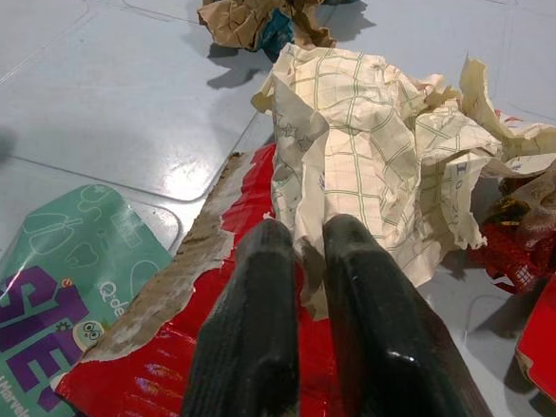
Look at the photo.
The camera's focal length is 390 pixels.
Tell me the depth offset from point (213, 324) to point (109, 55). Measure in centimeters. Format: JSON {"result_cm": 12.9}
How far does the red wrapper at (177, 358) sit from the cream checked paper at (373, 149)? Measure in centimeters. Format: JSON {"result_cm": 9.7}
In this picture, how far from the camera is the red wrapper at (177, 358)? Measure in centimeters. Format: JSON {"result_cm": 10.0}
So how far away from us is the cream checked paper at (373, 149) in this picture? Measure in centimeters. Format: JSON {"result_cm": 14.3}
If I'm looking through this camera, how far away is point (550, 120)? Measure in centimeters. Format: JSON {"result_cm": 20.7}
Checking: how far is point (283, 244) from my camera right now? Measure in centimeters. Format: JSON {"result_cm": 8.0}
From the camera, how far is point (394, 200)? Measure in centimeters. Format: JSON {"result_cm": 13.4}
